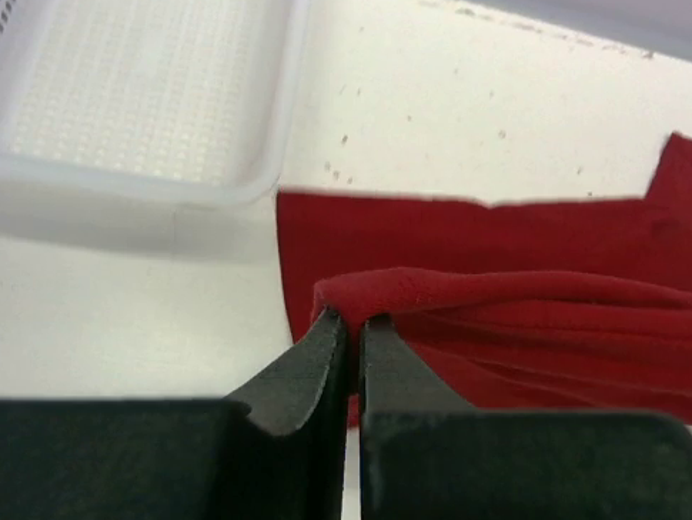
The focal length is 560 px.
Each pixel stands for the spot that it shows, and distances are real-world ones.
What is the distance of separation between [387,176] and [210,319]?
0.202 meters

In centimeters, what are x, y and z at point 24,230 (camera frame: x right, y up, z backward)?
(-24.9, 2.3, -44.7)

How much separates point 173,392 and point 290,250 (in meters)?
0.143

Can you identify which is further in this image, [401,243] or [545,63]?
[545,63]

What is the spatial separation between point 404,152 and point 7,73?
346 mm

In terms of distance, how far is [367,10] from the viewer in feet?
1.861

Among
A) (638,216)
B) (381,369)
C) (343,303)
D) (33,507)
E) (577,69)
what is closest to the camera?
(33,507)

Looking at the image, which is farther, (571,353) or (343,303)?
(571,353)

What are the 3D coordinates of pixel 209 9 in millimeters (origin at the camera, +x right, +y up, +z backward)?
(-130, 238, -526)

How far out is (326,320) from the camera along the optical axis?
12.2cm

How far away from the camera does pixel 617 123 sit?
22.88 inches

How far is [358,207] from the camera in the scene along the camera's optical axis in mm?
496

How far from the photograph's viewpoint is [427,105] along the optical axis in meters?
0.545

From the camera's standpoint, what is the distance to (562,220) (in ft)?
1.721

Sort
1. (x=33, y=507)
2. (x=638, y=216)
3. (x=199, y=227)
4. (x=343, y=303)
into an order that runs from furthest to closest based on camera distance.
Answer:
1. (x=638, y=216)
2. (x=199, y=227)
3. (x=343, y=303)
4. (x=33, y=507)

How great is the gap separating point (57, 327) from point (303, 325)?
0.183m

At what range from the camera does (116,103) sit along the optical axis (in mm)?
484

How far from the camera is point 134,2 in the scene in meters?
0.515

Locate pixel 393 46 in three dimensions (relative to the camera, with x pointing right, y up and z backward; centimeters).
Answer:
(4.8, 21.9, -55.9)

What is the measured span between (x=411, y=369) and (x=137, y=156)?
1.425 feet

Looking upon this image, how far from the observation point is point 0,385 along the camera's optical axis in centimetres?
41.4

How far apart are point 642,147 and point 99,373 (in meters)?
0.566

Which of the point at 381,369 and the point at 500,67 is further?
the point at 500,67
